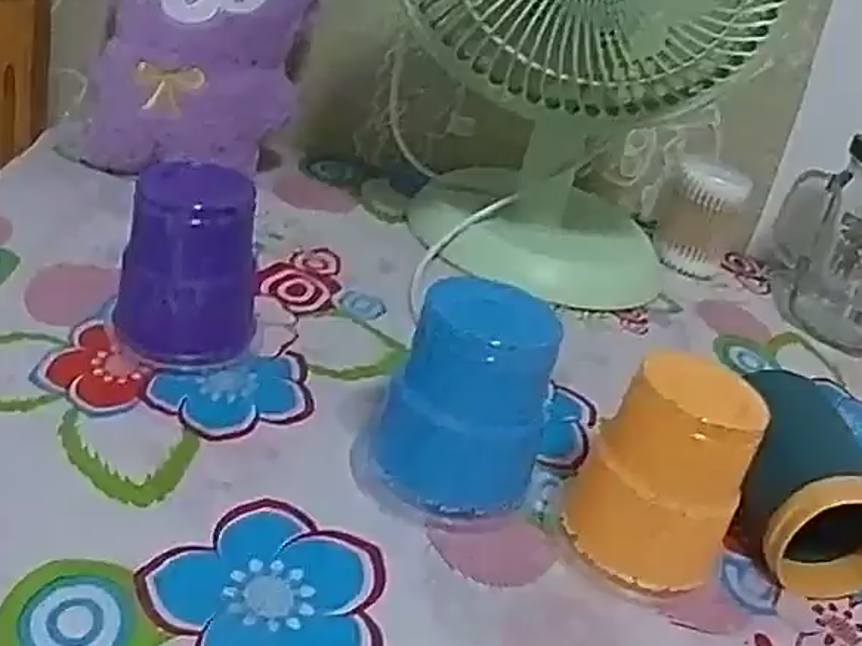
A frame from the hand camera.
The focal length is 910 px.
Width-wise, the purple cup near (185, 300) comes in at 5.8 centimeters.
Of the orange cup near (654, 500) and the purple cup near (185, 300), the camera is farther from the purple cup.
Measured end to end, the purple cup near (185, 300) is approximately 9.2 centimeters.
